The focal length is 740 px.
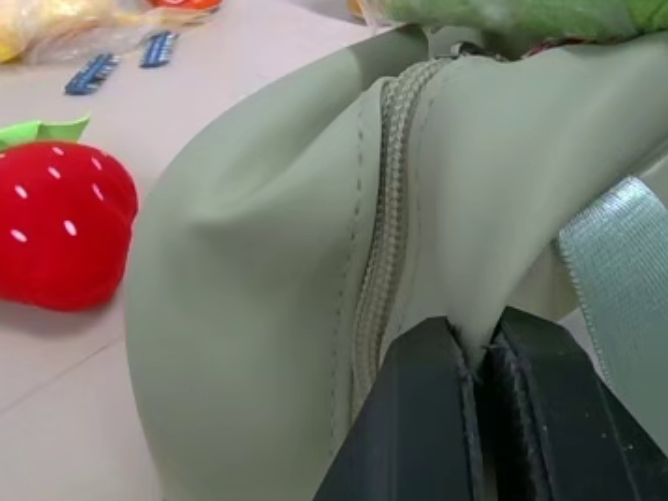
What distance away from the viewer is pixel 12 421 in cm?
27.1

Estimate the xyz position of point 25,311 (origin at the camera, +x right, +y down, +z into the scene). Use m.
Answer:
(-0.128, 0.026, 0.321)

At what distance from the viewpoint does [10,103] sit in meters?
0.501

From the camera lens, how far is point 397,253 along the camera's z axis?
4.53 inches

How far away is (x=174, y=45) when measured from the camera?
0.586m

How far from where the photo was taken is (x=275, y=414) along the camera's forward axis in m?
0.129

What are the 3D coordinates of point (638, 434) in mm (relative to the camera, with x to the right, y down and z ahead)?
(29, 17, 66)

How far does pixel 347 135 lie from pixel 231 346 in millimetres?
41

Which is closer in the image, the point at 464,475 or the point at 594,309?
the point at 464,475

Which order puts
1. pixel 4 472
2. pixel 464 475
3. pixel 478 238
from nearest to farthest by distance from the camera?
1. pixel 464 475
2. pixel 478 238
3. pixel 4 472

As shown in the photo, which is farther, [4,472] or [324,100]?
[4,472]

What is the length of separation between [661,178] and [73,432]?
0.222m

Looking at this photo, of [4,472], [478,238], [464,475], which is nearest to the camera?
[464,475]

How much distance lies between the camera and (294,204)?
0.387 ft

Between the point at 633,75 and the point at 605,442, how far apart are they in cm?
6.8

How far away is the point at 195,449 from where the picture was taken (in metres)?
0.137

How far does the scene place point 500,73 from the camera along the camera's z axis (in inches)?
4.66

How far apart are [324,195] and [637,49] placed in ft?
0.180

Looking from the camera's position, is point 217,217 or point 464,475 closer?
point 464,475

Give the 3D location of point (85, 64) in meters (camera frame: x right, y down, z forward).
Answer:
(-0.176, -0.132, 0.554)

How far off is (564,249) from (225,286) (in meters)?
0.057

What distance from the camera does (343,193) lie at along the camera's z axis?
4.55 inches

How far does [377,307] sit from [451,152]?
27mm
